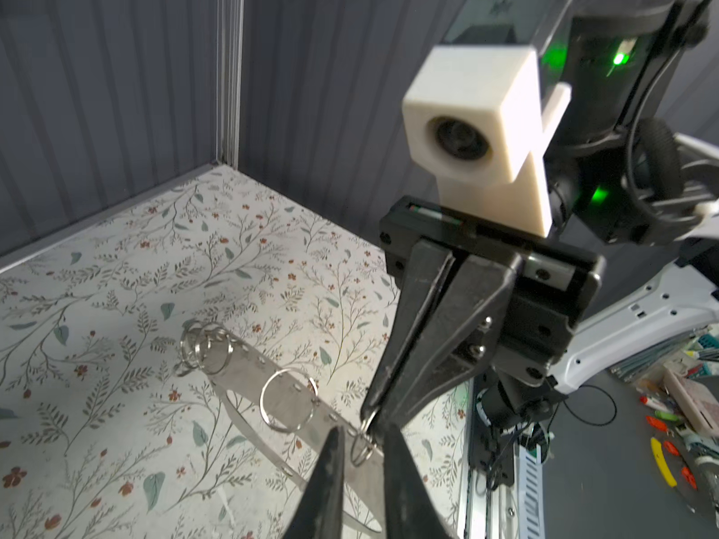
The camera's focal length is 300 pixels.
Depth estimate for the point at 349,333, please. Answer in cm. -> 54 cm
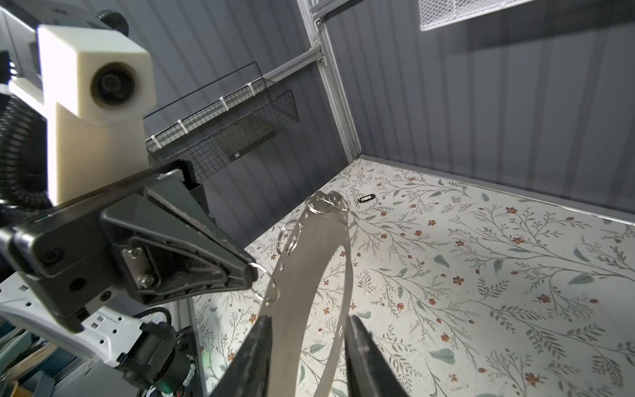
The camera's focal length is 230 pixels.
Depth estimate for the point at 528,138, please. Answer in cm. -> 47 cm
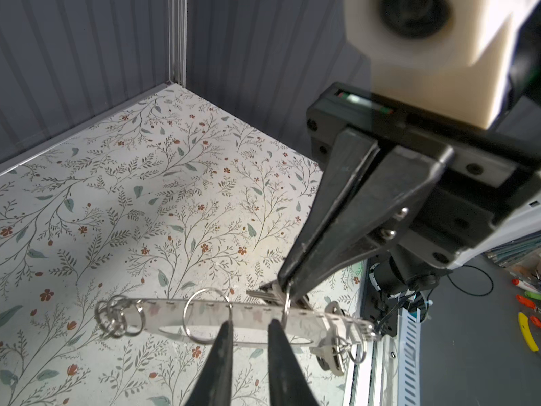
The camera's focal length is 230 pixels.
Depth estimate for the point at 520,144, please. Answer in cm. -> 10 cm
